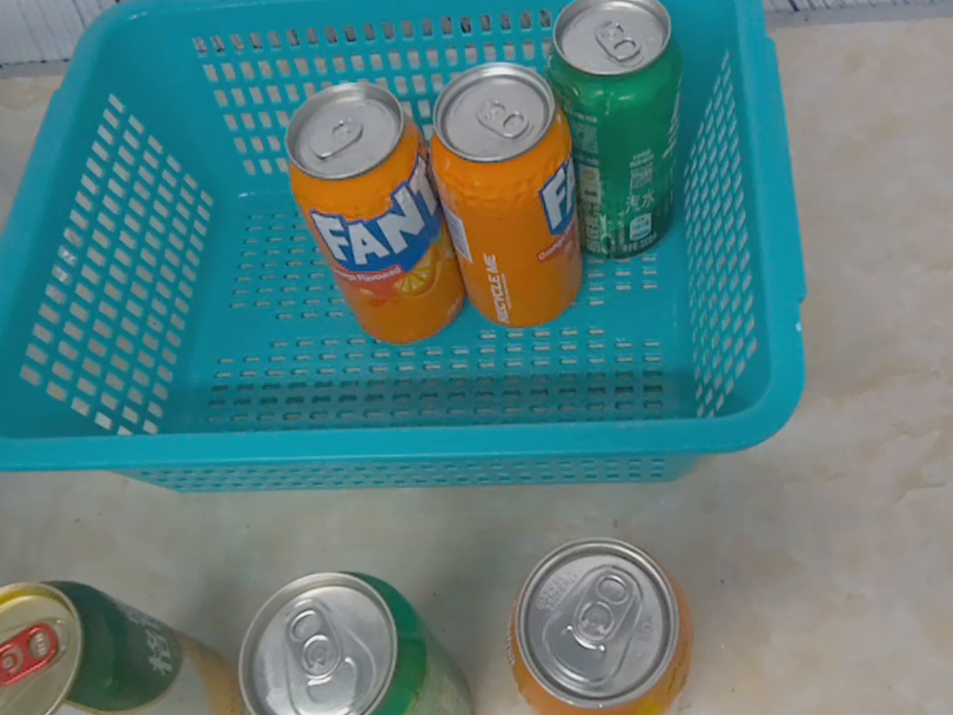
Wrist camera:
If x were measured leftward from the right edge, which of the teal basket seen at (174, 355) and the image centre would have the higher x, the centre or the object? the object
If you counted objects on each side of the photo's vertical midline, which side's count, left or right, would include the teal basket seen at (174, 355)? left
